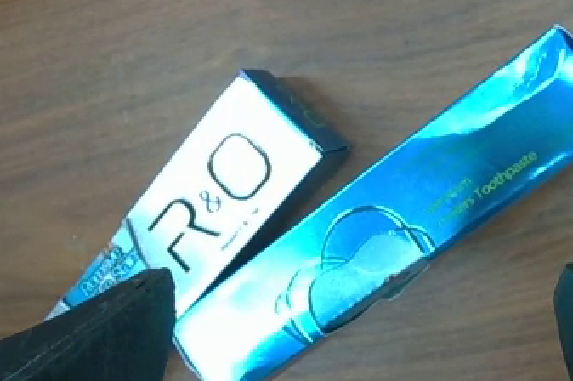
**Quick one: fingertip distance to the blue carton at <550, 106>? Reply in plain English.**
10.3 cm away.

